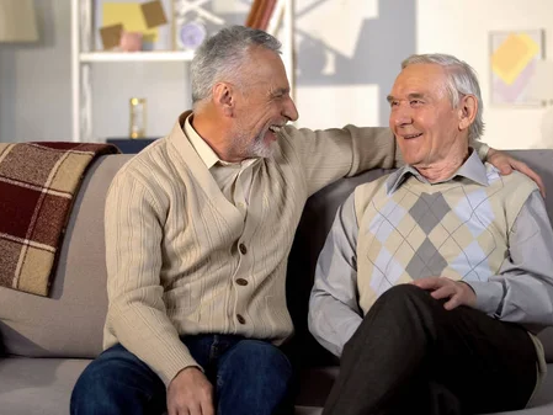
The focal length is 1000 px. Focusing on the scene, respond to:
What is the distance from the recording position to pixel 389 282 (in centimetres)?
208

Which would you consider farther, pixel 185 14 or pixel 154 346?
pixel 185 14

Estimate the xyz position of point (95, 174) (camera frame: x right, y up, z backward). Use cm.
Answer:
(-43, 8, -239)

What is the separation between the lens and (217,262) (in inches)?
83.6

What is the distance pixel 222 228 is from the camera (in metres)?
2.10

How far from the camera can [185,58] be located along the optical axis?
536 centimetres

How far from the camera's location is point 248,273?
6.94 ft

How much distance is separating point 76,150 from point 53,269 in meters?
0.30

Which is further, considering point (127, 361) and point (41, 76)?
point (41, 76)

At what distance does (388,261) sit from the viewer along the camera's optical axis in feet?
6.89

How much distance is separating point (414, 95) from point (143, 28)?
3897mm

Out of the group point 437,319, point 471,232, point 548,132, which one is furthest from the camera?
point 548,132

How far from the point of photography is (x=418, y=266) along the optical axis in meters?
2.07

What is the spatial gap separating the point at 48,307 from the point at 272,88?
2.36 feet

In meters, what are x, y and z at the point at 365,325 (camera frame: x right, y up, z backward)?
(0.15, -0.20, -1.71)

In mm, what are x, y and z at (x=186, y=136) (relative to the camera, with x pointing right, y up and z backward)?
(-197, 156, -2199)

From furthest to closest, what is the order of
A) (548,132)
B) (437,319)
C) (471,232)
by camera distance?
(548,132), (471,232), (437,319)

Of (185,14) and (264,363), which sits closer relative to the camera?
(264,363)

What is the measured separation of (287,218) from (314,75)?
3.98m

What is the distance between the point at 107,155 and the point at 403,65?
75 centimetres

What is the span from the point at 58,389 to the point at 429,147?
94 centimetres

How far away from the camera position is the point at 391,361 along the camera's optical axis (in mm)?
1649

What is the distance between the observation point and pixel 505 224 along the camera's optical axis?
207cm
